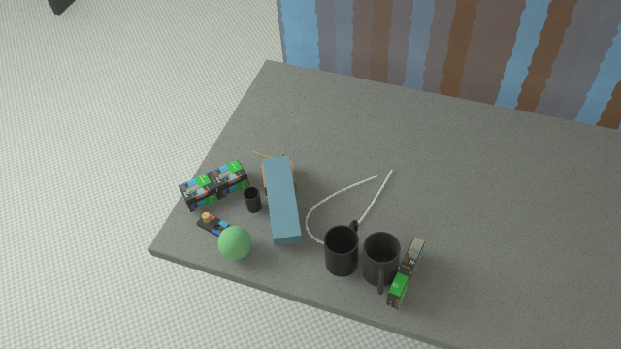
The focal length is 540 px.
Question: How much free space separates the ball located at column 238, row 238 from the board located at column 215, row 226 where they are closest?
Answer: 0.021 m

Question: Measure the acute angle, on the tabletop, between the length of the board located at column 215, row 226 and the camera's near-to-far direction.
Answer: 55 deg

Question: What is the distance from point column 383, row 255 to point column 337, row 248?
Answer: 0.094 m

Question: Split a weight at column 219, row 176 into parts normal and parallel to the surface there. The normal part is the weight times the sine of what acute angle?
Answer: 90 deg

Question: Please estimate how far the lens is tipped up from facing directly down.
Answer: 38 deg

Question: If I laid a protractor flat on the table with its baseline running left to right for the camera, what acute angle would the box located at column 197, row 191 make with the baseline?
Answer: 29 deg

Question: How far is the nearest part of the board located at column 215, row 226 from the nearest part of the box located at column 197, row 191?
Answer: 0.023 m

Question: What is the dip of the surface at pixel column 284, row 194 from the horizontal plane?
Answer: 14 deg

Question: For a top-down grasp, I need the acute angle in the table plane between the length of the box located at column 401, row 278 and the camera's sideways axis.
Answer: 63 deg

